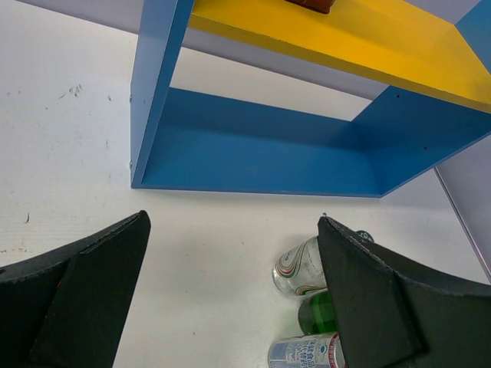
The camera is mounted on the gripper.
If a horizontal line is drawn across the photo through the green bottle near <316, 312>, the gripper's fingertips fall above it.
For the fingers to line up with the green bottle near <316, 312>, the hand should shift 10 centimeters right.
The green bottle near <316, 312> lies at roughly 40 centimeters from the camera.
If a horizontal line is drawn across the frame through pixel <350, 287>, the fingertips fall above it.
